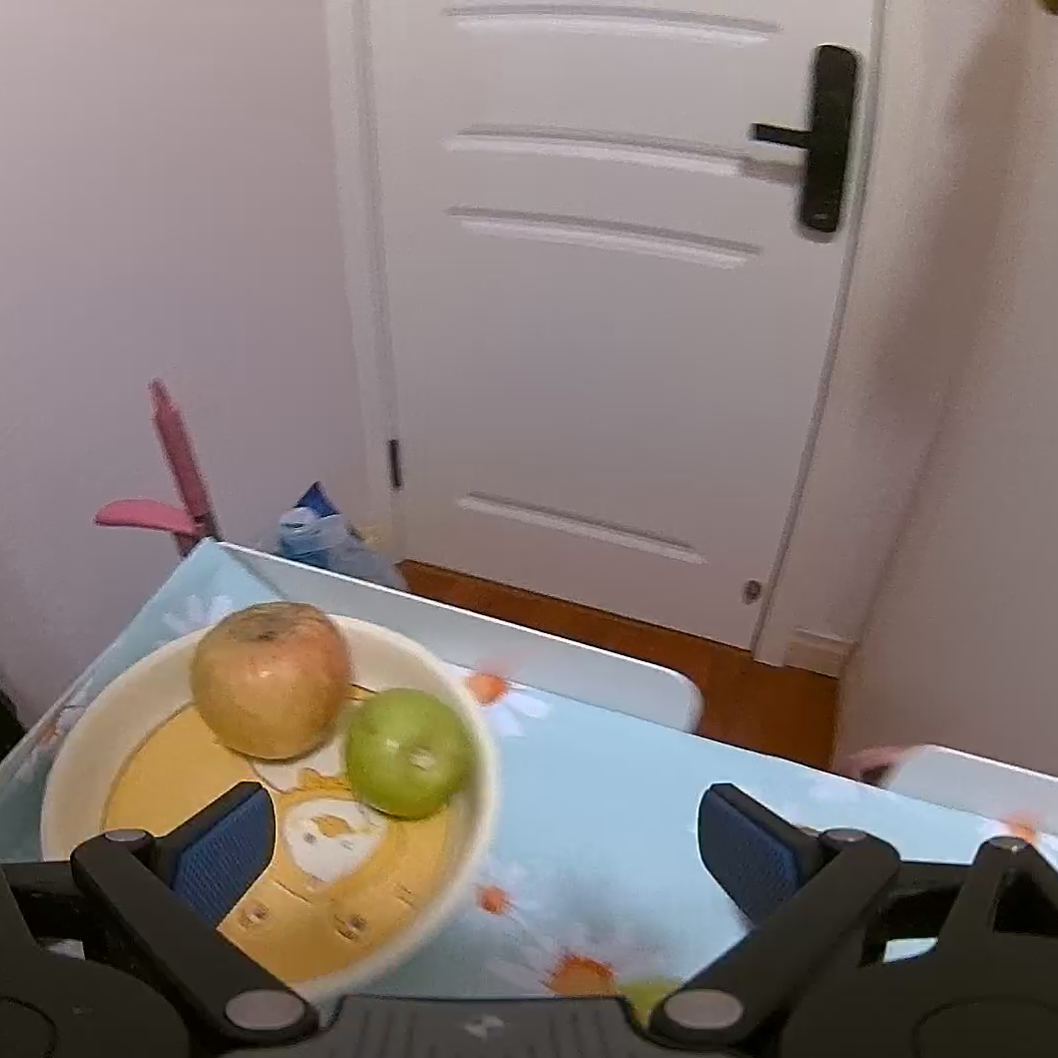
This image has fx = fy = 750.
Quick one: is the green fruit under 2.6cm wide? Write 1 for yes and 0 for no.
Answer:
0
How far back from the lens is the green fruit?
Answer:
About 29.1cm from the camera.
